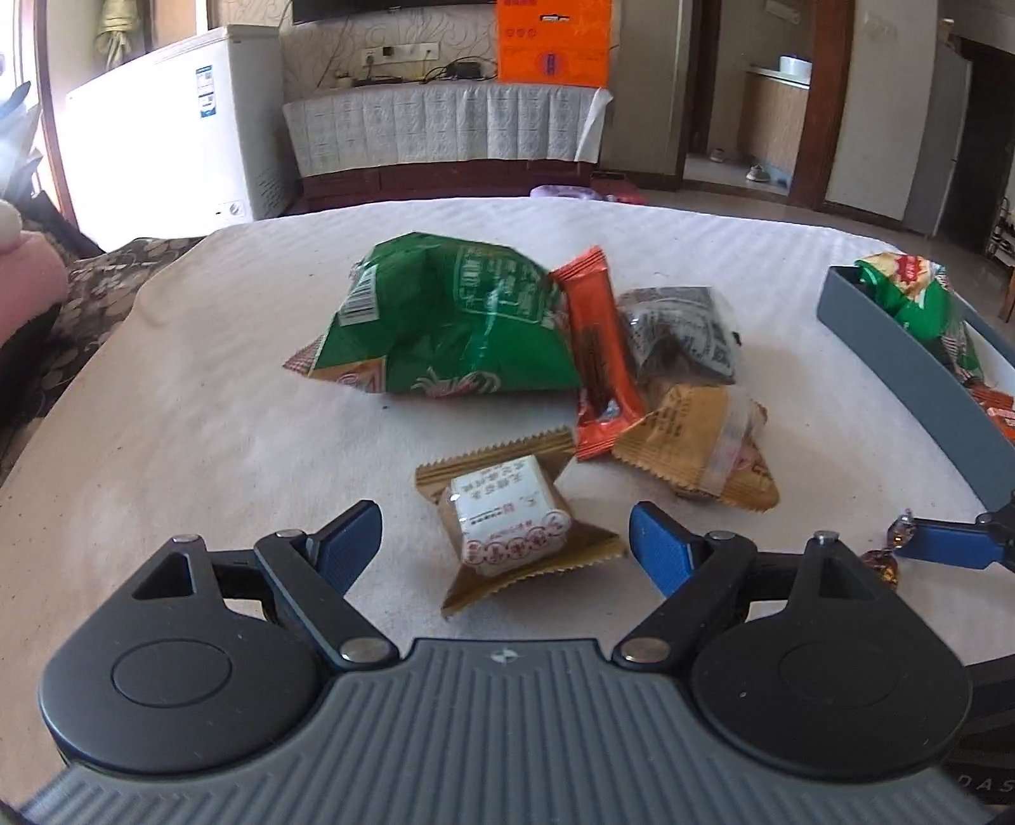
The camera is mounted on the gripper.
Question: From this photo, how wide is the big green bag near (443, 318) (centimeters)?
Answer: 10.0 cm

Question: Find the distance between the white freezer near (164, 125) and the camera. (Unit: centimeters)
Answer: 118.1 cm

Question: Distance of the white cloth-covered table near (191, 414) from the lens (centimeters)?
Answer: 21.8 cm

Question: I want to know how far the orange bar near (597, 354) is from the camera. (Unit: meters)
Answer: 0.215 m

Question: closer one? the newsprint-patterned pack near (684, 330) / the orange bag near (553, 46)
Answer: the newsprint-patterned pack

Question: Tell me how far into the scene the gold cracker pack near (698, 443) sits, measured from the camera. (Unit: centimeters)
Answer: 16.2 cm

